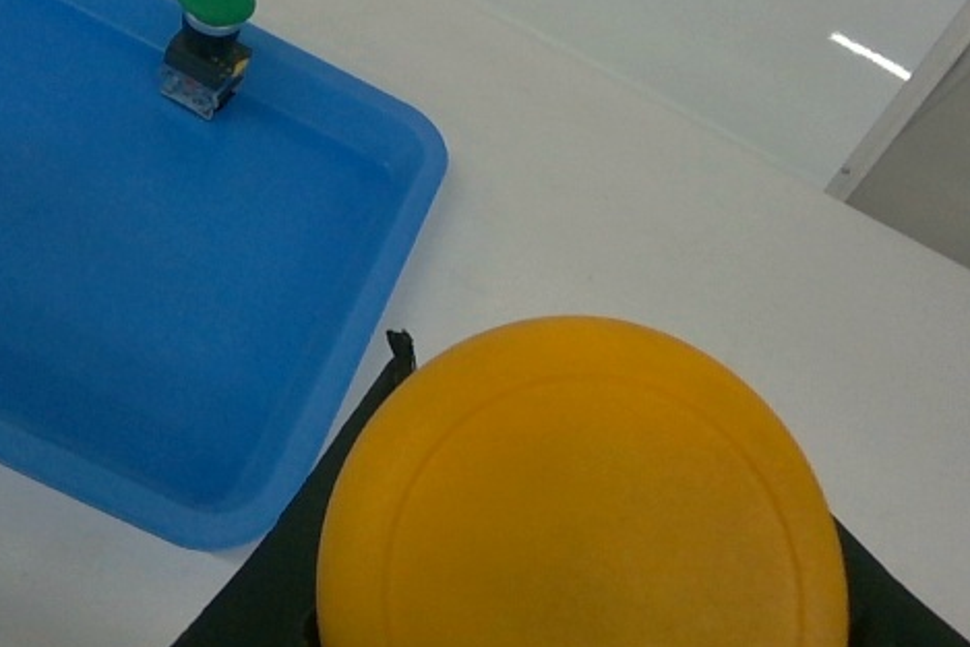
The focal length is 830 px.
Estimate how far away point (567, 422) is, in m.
0.065
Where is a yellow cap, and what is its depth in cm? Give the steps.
Position in the image: (569, 499)
Endpoints: (334, 495), (822, 495)
Apparent size = 822 - 334 = 488 px
Actual size: about 3.9 cm
Distance = focal length * actual size / apparent size = 830 * 3.9 / 488 = 6.6 cm
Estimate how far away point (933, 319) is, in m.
0.583
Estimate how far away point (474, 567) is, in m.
0.061
